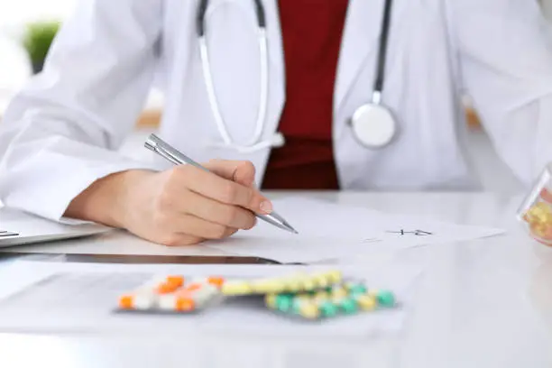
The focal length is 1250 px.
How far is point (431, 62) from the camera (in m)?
1.237
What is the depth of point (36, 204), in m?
0.988
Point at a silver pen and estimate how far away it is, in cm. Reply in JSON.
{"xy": [182, 160], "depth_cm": 93.9}
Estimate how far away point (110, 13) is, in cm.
120.3
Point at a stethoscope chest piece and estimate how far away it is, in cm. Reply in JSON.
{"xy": [373, 125], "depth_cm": 120.3}
